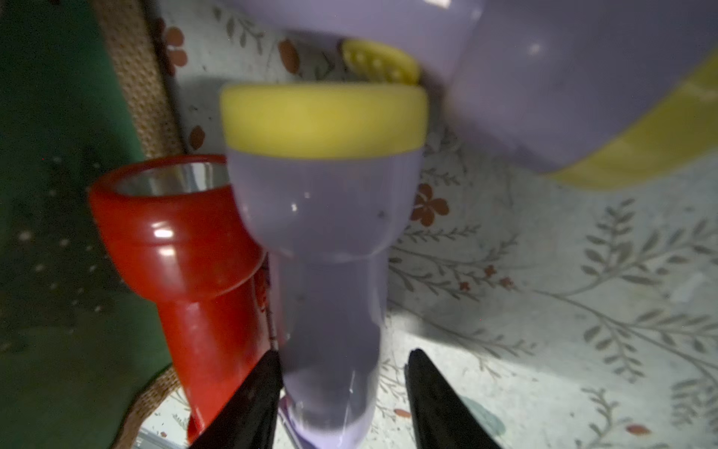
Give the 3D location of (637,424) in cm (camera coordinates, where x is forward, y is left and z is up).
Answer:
(9.2, -10.5, -6.9)

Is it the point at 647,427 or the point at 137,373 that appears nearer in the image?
the point at 647,427

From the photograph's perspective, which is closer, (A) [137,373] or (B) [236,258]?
(B) [236,258]

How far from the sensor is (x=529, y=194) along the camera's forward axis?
2.96 inches

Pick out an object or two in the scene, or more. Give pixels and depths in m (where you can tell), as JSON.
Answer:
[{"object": "lilac flashlight", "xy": [327, 252]}, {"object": "red flashlight", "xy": [195, 248], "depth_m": 0.065}]

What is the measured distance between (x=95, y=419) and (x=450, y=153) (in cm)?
15.5

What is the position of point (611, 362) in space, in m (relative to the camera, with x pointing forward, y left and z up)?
(0.086, -0.090, -0.045)

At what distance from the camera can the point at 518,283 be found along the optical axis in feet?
0.279

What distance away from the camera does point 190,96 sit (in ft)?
0.303

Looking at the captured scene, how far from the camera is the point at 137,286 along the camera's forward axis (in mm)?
69

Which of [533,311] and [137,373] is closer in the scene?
[533,311]

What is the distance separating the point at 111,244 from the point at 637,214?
14.1 centimetres

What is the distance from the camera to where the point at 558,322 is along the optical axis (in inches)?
3.39

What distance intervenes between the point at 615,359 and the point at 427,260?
7.0 centimetres

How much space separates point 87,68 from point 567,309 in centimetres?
16.8

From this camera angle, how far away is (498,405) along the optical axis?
105 millimetres

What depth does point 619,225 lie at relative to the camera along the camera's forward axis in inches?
2.82

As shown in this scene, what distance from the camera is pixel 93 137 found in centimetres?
8.0
